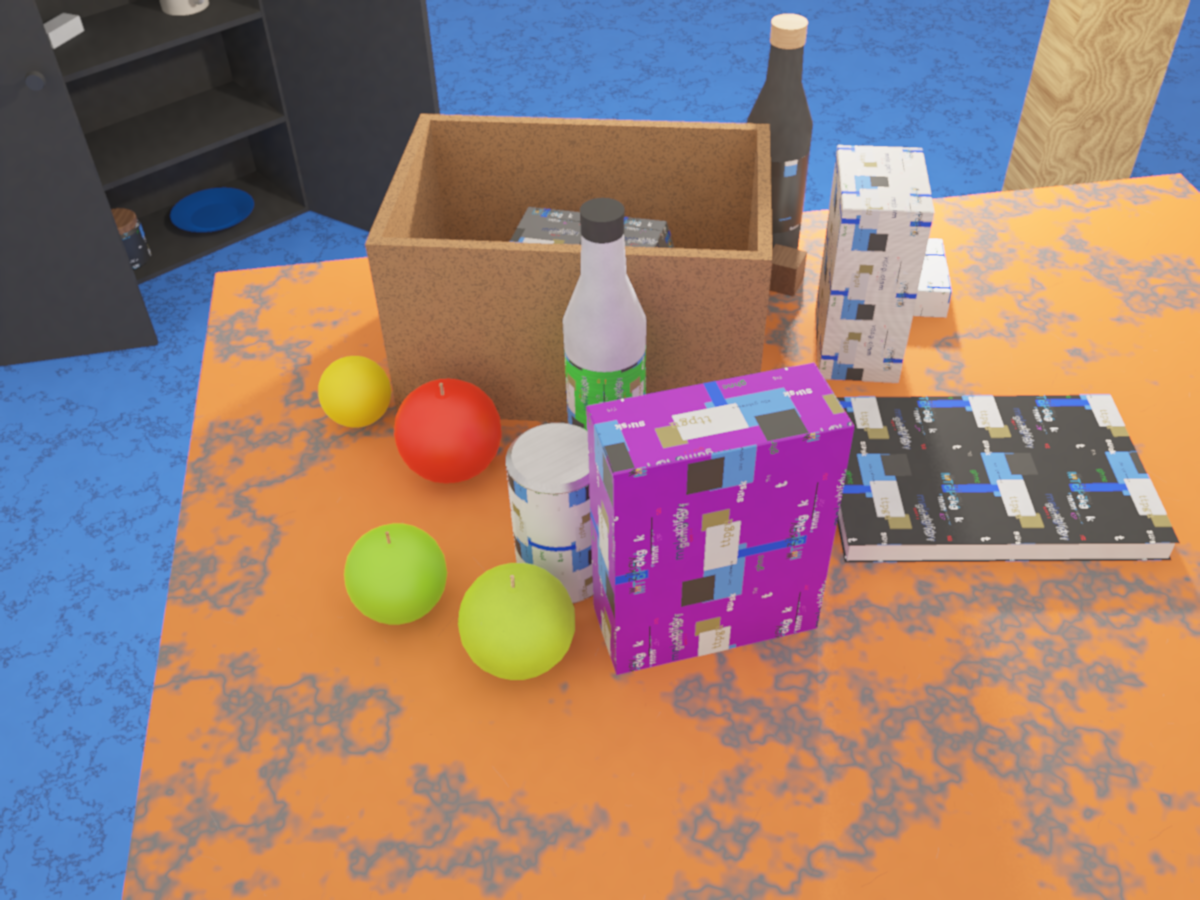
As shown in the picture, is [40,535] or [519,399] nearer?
[519,399]

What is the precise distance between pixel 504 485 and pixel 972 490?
359mm

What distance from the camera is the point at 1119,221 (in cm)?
115.9

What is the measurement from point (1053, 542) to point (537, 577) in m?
0.376

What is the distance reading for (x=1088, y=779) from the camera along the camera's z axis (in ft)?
2.342

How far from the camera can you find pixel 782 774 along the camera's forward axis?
2.363 ft

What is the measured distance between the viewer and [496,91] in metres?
2.719

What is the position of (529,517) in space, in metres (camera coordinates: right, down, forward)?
(-0.047, 0.045, 0.760)

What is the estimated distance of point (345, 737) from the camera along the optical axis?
2.446 feet

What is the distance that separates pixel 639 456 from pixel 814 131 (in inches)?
81.92

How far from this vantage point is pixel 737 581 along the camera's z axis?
73.9cm

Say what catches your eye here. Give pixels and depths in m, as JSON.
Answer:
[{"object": "box", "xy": [714, 513], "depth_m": 0.687}]

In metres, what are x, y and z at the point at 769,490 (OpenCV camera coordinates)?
(0.101, 0.024, 0.686)

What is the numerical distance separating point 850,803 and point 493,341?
17.08 inches

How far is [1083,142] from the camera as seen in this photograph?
6.807 ft

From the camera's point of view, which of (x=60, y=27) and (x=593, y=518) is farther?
(x=60, y=27)

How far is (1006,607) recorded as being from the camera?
2.661 feet

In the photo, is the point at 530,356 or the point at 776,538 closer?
the point at 776,538
